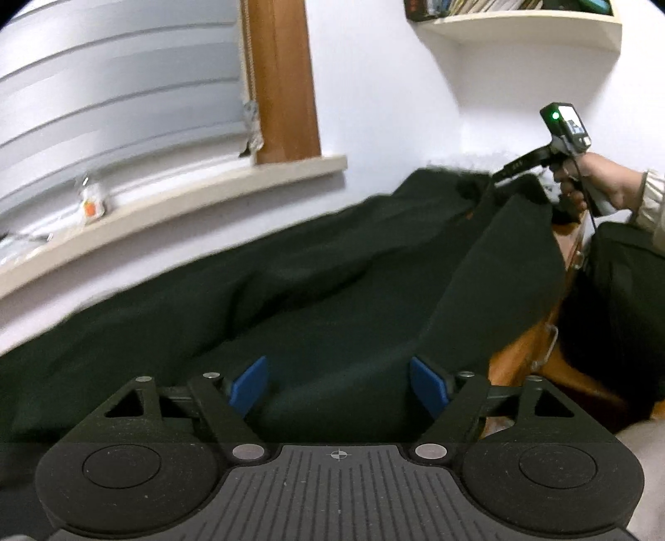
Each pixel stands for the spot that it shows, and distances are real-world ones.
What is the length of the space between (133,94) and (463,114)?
35.79 inches

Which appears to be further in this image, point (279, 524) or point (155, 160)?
point (155, 160)

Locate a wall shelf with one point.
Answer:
(519, 21)

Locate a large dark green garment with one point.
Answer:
(315,291)

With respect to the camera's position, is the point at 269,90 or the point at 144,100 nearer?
the point at 144,100

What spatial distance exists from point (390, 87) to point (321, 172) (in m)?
0.311

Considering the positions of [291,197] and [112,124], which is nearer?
[112,124]

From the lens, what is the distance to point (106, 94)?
31.7cm

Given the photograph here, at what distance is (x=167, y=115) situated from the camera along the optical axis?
406 millimetres

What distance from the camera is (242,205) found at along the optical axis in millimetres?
488

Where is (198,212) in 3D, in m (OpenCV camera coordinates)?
(-0.220, -0.112, 0.442)

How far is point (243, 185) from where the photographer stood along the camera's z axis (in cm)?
43.9

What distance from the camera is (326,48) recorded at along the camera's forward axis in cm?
47.8

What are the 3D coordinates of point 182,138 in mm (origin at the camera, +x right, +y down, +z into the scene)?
(-267, -248, 437)

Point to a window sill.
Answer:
(174, 199)

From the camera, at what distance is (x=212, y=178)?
472mm

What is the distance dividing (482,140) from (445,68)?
259 millimetres

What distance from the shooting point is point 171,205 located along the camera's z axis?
0.372m

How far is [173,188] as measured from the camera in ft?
1.498

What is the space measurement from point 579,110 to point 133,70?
1.029m
